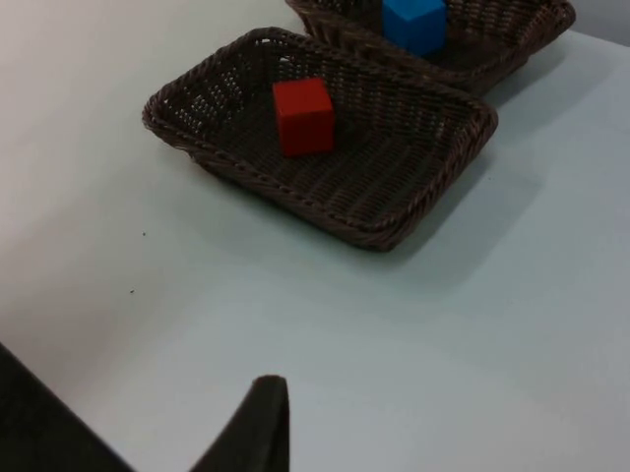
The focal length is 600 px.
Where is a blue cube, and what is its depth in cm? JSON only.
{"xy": [413, 22], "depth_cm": 62.5}
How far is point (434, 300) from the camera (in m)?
0.47
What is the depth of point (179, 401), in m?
0.43
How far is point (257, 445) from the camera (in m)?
0.09
